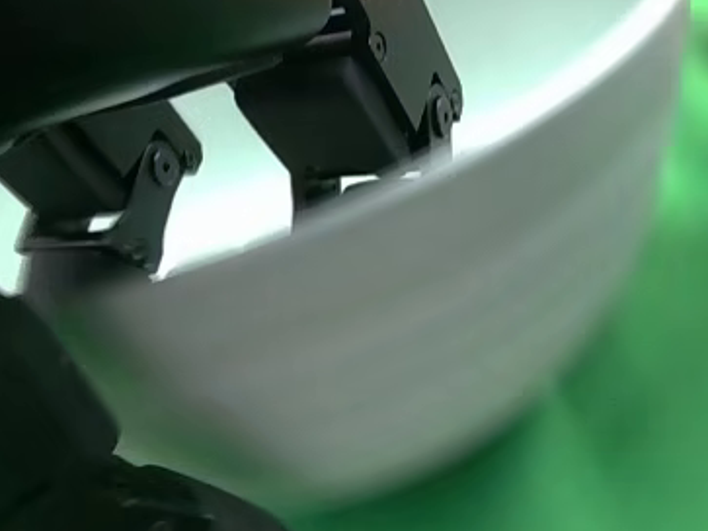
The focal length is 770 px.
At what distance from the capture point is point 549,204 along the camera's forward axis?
0.342 ft

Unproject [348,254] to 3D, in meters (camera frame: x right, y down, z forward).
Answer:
(-0.001, -0.001, 0.092)

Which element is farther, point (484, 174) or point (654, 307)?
point (654, 307)

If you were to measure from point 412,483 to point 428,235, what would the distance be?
0.334 feet

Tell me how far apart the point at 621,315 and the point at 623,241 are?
0.086 metres

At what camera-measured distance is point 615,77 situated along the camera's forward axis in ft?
0.337

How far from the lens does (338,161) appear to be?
11.6cm

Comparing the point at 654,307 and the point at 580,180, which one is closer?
the point at 580,180

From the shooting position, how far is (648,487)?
0.161m

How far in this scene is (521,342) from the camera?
11.9 centimetres

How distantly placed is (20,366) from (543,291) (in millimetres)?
74

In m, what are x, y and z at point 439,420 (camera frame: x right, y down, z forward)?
(0.014, 0.024, 0.122)

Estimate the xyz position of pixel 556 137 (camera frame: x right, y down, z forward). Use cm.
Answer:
(2.6, -1.7, 9.9)

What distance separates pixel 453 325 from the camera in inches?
4.22

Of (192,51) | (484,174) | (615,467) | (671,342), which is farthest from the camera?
(671,342)

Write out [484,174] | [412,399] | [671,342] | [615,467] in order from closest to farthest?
[484,174], [412,399], [615,467], [671,342]

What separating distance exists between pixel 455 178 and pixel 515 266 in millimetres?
21

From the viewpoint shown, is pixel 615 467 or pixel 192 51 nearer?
pixel 192 51

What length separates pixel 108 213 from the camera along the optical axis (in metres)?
0.108

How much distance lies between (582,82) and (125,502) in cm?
7.4

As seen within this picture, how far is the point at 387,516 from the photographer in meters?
0.176

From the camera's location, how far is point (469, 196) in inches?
3.74
